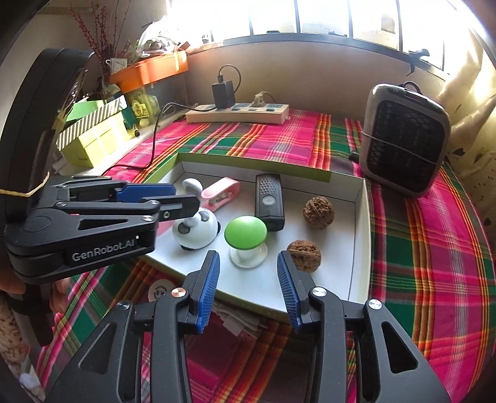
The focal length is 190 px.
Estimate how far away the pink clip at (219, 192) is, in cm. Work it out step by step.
Physical size: about 2.6 cm
Endpoints: (213, 183), (226, 204)
Size in the image = sqrt((226 - 213)^2 + (204 - 183)^2) = 25 px
Depth = focal length * physical size / size in the image = 190 * 2.6 / 25 = 19.8 cm
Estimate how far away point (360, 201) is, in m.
0.168
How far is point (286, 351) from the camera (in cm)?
10.6
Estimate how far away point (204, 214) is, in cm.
18.0
